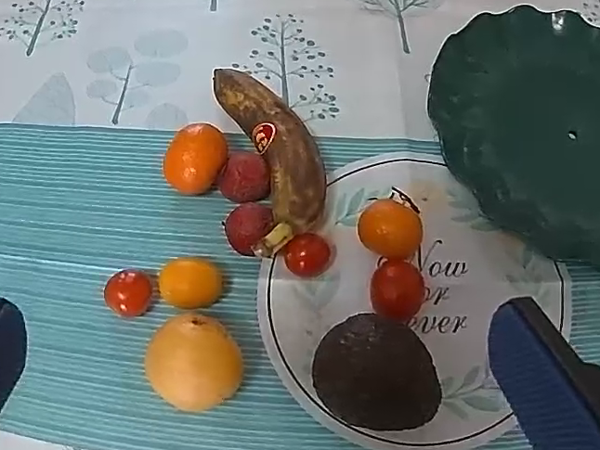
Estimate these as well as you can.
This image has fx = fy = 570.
> Consider two statements: the brown banana is to the right of the orange located at 196,153, and the brown banana is to the left of the orange located at 196,153. Which statement holds, the first claim or the second claim?
The first claim
> If the image were rotated 90 degrees clockwise, would the brown banana be above or below the orange located at 196,153?
Below
